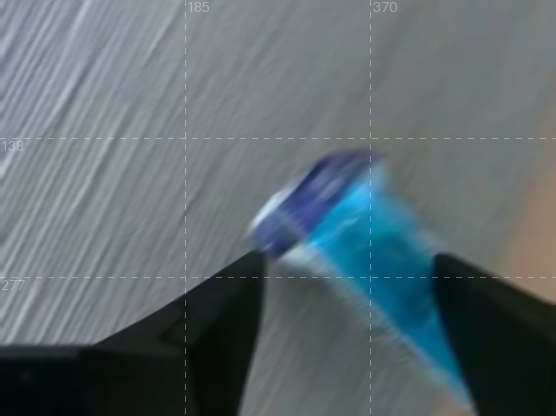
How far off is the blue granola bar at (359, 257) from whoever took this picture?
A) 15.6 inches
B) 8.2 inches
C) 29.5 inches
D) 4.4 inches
D) 4.4 inches
